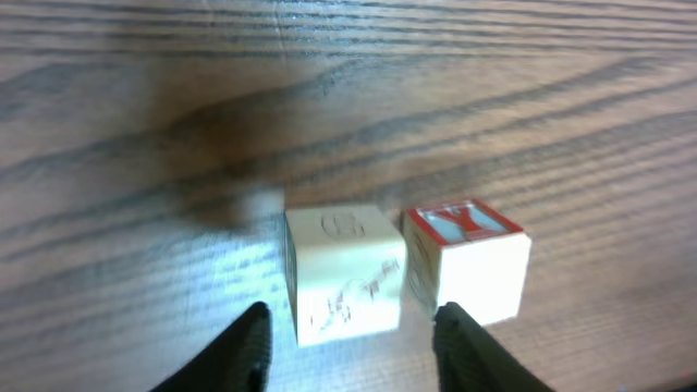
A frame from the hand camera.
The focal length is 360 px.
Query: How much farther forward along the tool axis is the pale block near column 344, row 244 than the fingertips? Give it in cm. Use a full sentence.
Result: The pale block near column 344, row 244 lies ahead of the gripper tips, along the gripper axis, by 0.7 cm.
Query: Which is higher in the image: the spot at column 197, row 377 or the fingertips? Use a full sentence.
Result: In the image, the fingertips appear higher than the spot at column 197, row 377.
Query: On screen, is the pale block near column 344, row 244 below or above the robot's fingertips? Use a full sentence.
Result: In the picture, the pale block near column 344, row 244 is above the robot's fingertips.
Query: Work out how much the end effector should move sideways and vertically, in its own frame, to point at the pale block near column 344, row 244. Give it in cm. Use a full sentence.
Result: The sideways and vertical offset from the gripper's axis to the pale block near column 344, row 244 is 0.1 cm to the left and 2.0 cm up.
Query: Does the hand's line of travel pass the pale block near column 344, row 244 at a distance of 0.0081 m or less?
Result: no
